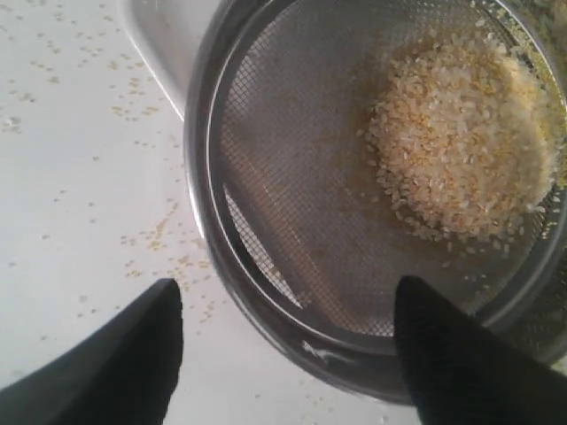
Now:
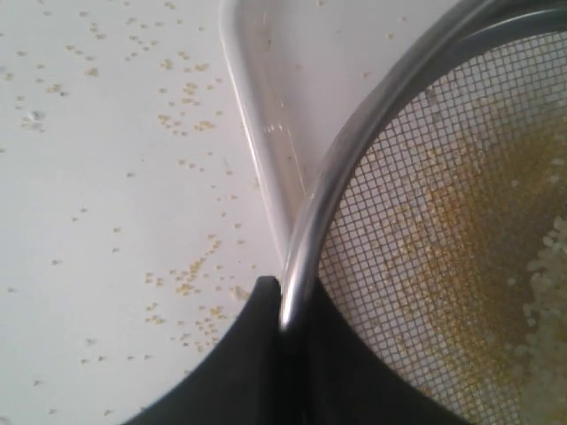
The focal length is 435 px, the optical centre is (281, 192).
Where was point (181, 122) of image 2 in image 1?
[131, 110]
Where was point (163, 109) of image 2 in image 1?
[115, 101]
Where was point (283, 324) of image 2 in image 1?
moved
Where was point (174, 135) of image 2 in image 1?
[127, 121]
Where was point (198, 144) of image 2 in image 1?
[147, 127]
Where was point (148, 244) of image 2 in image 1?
[119, 213]
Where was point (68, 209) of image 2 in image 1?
[50, 192]
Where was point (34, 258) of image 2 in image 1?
[28, 234]
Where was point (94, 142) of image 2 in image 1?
[63, 136]
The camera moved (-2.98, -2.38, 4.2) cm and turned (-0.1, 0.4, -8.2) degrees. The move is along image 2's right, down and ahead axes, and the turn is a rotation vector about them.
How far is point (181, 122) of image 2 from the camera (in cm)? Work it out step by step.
Same point in image 1: (131, 110)
Lens distortion: small
With the camera's turn undone = (131, 110) rotated by (0.1, -0.4, 8.2) degrees = (141, 88)
Disparity in x = 141 - 181 = -40 px
Pixels from centre = 141 - 281 = -140 px
Depth = (focal length * move right - pixels from centre * move ahead) / disparity = (435 * (-2.98) - (-140) * 4.2) / (-40) = (-1296.3 - (-588)) / (-40) = -708.3 / (-40) = 17.7 cm
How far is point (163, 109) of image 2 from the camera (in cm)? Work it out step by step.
Same point in image 1: (115, 101)
Lens distortion: small
With the camera's turn undone = (115, 101) rotated by (0.1, -0.4, 8.2) degrees = (126, 77)
Disparity in x = 126 - 163 = -37 px
Pixels from centre = 126 - 281 = -155 px
Depth = (focal length * move right - pixels from centre * move ahead) / disparity = (435 * (-2.98) - (-155) * 4.2) / (-37) = (-1296.3 - (-651)) / (-37) = -645.3 / (-37) = 17.4 cm
